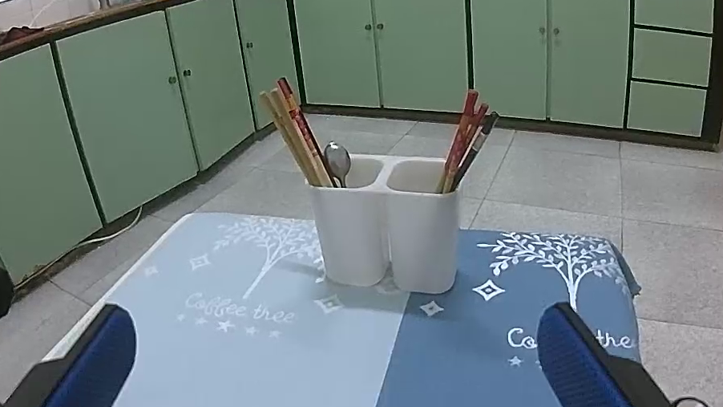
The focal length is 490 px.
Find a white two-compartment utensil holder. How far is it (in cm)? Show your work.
Position in the image: (391, 215)
Edges: (315, 220), (459, 227)
Span in the image = √((459 − 315)² + (227 − 220)²) = 144 px
True span ≈ 14.4 cm
Depth = focal length × true span / span in the image = 490 × 14.4 / 144 = 49.0 cm
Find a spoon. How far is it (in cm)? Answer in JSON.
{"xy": [337, 160], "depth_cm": 52.4}
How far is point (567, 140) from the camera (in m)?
2.007
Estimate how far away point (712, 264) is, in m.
1.128
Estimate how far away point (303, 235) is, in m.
0.621
